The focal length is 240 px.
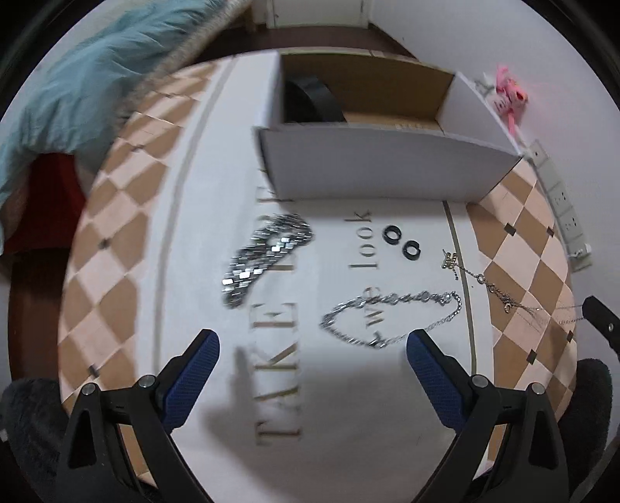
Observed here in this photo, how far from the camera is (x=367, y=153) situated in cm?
12.4

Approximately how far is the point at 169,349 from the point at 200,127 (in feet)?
0.719

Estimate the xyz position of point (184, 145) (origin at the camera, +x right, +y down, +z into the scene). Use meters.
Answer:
(-0.130, -0.120, 0.197)

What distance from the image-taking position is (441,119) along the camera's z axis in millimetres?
196

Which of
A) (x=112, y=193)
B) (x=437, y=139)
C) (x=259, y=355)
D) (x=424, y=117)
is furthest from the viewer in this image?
(x=424, y=117)

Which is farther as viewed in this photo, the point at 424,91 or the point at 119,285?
the point at 424,91

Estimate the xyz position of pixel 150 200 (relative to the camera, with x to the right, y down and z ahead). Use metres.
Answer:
(-0.147, -0.057, 0.176)

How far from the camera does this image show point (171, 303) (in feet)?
0.481

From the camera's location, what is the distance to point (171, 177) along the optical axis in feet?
0.602

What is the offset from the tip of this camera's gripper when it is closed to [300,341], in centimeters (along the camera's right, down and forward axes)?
(-0.6, 1.3, 1.0)

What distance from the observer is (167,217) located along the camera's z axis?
0.169m

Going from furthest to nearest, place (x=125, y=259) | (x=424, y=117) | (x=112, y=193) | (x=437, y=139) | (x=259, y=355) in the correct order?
(x=424, y=117) > (x=112, y=193) > (x=125, y=259) > (x=259, y=355) > (x=437, y=139)

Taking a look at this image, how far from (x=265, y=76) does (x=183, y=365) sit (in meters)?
0.330

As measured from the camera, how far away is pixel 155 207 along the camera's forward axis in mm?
173

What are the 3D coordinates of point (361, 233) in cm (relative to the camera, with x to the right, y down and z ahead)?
(3.5, -2.1, 16.4)

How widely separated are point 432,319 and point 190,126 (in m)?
0.296

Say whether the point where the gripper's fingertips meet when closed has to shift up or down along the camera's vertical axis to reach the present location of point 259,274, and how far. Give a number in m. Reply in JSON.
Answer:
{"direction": "up", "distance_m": 0.027}

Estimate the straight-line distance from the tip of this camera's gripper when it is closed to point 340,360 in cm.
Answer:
3.1

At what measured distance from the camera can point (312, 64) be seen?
15.6cm

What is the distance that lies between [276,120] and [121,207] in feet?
0.566

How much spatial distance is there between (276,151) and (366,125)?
5.1cm

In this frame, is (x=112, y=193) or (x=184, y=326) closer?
(x=184, y=326)

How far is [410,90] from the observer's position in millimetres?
177

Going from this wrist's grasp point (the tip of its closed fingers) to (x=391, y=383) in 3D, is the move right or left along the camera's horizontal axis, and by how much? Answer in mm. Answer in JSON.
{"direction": "right", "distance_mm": 51}

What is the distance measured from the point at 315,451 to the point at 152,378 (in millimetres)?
111

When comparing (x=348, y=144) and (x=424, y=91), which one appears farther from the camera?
(x=424, y=91)

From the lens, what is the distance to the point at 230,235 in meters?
0.163
